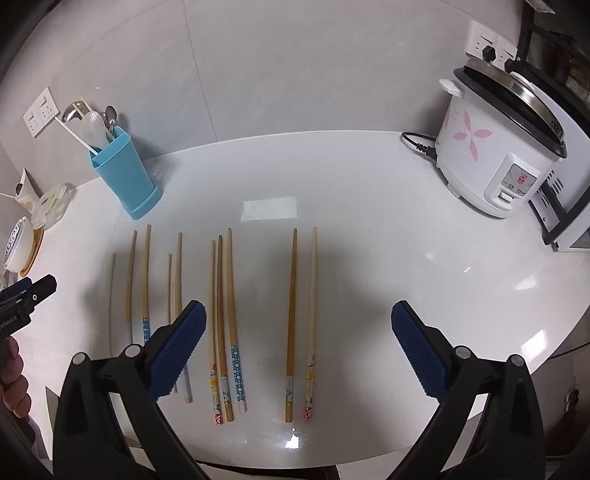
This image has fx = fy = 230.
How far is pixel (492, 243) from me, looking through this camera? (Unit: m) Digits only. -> 0.293
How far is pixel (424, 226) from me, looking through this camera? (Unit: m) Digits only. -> 0.314
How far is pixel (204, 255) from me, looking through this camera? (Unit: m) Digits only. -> 0.299
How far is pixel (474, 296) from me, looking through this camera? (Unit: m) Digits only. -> 0.249
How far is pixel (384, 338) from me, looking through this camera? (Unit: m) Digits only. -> 0.234
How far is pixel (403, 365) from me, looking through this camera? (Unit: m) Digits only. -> 0.215
